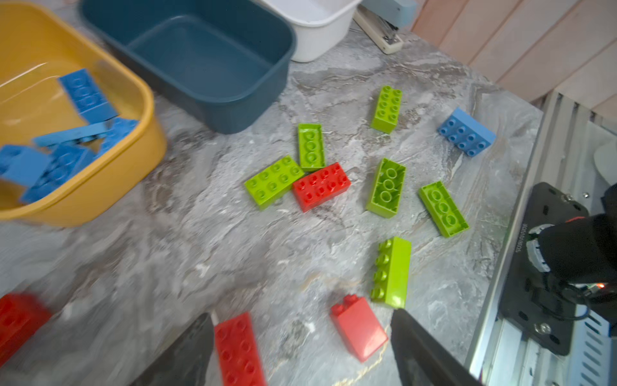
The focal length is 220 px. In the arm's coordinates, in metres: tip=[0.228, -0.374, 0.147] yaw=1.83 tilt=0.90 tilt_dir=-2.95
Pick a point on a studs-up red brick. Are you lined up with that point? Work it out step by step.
Studs-up red brick: pixel (363, 334)
Spot straight below the gripper: (288, 313)
Error right in the image ≈ 0.065 m
Error up in the image ≈ -0.015 m
Image right, in the arm's axes = (cos(yaw), sin(yaw)) = (cos(1.83), sin(1.83)) = (-0.256, 0.967)
Image up, in the arm's axes = (-sin(yaw), cos(yaw)) = (-0.967, -0.256)
Move = error right × image right + error up × image up = 0.065 × (-0.256, 0.967) + (-0.015) × (-0.967, -0.256) = (-0.002, 0.067) m
Target = tip + move = (0.228, -0.374) + (-0.002, 0.067) = (0.226, -0.307) m
Distance to move = √((-0.002)² + 0.067²) = 0.067 m
Lined up (within 0.02 m)? 0.067 ≥ 0.02, so no
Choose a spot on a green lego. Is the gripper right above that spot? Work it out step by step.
Green lego: pixel (435, 197)
Spot straight below the gripper: (288, 313)
Error right in the image ≈ 0.188 m
Error up in the image ≈ 0.123 m
Image right, in the arm's axes = (cos(yaw), sin(yaw)) = (cos(1.83), sin(1.83)) = (-0.256, 0.967)
Image up, in the arm's axes = (-sin(yaw), cos(yaw)) = (-0.967, -0.256)
Move = error right × image right + error up × image up = 0.188 × (-0.256, 0.967) + 0.123 × (-0.967, -0.256) = (-0.167, 0.150) m
Target = tip + move = (0.228, -0.374) + (-0.167, 0.150) = (0.061, -0.224) m
Distance to move = √((-0.167)² + 0.150²) = 0.224 m
Lined up (within 0.02 m)? 0.224 ≥ 0.02, so no
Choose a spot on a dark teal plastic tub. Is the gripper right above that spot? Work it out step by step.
Dark teal plastic tub: pixel (210, 51)
Spot straight below the gripper: (288, 313)
Error right in the image ≈ -0.127 m
Error up in the image ≈ 0.337 m
Image right, in the arm's axes = (cos(yaw), sin(yaw)) = (cos(1.83), sin(1.83)) = (-0.256, 0.967)
Image up, in the arm's axes = (-sin(yaw), cos(yaw)) = (-0.967, -0.256)
Move = error right × image right + error up × image up = -0.127 × (-0.256, 0.967) + 0.337 × (-0.967, -0.256) = (-0.293, -0.209) m
Target = tip + move = (0.228, -0.374) + (-0.293, -0.209) = (-0.065, -0.583) m
Distance to move = √((-0.293)² + (-0.209)²) = 0.360 m
Lined up (within 0.02 m)? 0.360 ≥ 0.02, so no
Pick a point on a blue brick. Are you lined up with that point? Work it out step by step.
Blue brick: pixel (461, 129)
Spot straight below the gripper: (288, 313)
Error right in the image ≈ 0.238 m
Error up in the image ≈ 0.215 m
Image right, in the arm's axes = (cos(yaw), sin(yaw)) = (cos(1.83), sin(1.83)) = (-0.256, 0.967)
Image up, in the arm's axes = (-sin(yaw), cos(yaw)) = (-0.967, -0.256)
Move = error right × image right + error up × image up = 0.238 × (-0.256, 0.967) + 0.215 × (-0.967, -0.256) = (-0.269, 0.175) m
Target = tip + move = (0.228, -0.374) + (-0.269, 0.175) = (-0.041, -0.199) m
Distance to move = √((-0.269)² + 0.175²) = 0.321 m
Lined up (within 0.02 m)? 0.321 ≥ 0.02, so no
